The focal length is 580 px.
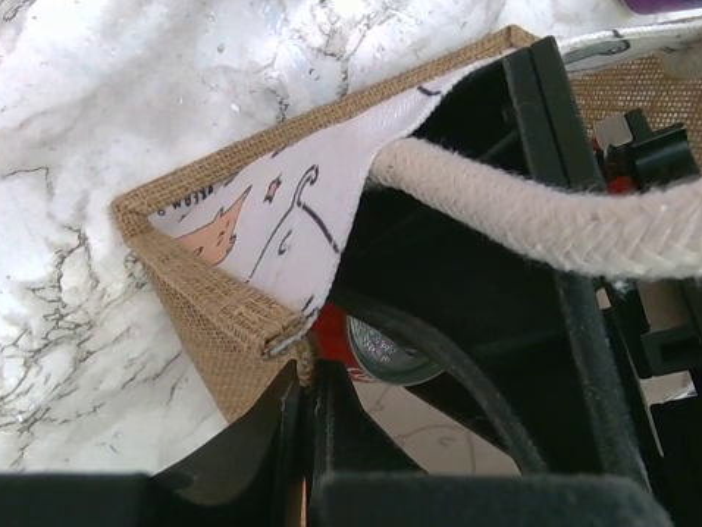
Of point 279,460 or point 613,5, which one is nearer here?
point 279,460

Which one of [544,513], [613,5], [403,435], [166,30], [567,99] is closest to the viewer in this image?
[544,513]

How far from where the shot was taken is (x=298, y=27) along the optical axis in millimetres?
255

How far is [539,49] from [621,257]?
0.052m

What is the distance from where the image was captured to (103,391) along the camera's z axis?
245 mm

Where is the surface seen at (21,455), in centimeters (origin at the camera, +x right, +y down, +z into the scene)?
(-13.9, 8.1, 23.3)

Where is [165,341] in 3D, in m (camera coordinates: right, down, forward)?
(-0.084, 0.035, 0.256)

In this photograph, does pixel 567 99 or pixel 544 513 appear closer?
pixel 544 513

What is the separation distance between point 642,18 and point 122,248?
1.116ft

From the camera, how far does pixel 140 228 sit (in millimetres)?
232

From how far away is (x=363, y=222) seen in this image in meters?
0.142

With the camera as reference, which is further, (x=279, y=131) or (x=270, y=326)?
(x=279, y=131)

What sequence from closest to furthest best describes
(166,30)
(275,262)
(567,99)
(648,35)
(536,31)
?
(567,99) → (275,262) → (648,35) → (166,30) → (536,31)

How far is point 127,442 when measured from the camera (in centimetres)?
25.6

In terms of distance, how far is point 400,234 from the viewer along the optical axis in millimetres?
132

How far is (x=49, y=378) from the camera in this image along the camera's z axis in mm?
232

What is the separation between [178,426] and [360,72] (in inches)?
7.41

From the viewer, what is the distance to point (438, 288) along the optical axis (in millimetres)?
123

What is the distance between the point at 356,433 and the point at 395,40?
0.233 meters

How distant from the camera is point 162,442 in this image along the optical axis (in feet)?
0.871

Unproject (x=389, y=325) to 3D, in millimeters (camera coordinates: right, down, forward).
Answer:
(8, 13, 121)

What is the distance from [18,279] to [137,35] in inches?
4.10

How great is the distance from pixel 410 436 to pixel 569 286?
17.0 cm
